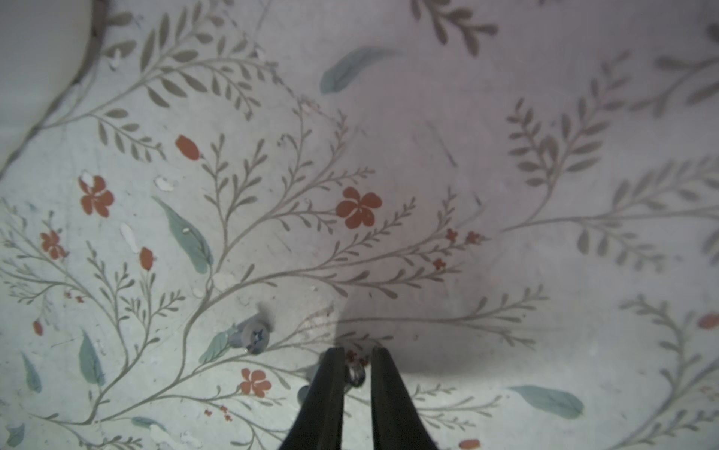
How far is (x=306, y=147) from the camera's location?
82 mm

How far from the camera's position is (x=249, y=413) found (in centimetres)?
11.7

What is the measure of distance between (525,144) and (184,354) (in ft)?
0.505

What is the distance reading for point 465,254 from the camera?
8.2 centimetres

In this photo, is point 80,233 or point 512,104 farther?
point 80,233

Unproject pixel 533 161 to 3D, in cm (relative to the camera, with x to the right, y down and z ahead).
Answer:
(5.1, -1.6, 7.3)

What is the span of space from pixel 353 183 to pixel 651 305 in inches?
3.89

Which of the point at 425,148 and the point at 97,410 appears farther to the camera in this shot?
the point at 97,410

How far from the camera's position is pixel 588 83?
0.066 m

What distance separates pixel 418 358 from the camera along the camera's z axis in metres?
0.095

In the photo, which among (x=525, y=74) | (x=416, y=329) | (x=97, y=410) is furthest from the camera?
(x=97, y=410)

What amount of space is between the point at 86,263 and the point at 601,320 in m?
0.199

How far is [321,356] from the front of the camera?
0.102 m

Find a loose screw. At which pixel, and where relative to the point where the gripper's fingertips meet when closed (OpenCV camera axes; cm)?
(254, 335), offset (-4.1, -0.8, 0.6)

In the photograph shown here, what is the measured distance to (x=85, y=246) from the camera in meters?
0.107

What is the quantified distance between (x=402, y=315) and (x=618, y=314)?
6.8 cm

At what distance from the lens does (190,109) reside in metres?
0.085

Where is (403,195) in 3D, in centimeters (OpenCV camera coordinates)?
(1.5, -0.7, 8.1)
